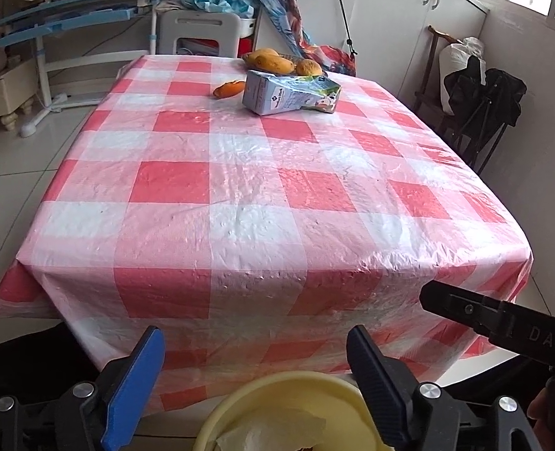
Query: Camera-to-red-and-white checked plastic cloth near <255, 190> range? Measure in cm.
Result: About 21.9 centimeters from the camera.
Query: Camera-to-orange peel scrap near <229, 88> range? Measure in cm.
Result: About 34.7 centimeters from the camera.
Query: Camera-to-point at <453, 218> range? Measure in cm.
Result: About 25.9 centimeters from the camera.
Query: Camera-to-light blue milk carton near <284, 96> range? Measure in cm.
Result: About 30.7 centimeters from the camera.
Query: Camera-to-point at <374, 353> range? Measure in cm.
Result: About 9.1 centimeters from the camera.
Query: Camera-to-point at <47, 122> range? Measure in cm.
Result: About 104.4 centimeters from the camera.
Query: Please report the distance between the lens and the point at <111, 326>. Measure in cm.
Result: About 17.6 centimeters.
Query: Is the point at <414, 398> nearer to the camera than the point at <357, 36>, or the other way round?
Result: The closer one is the point at <414, 398>.
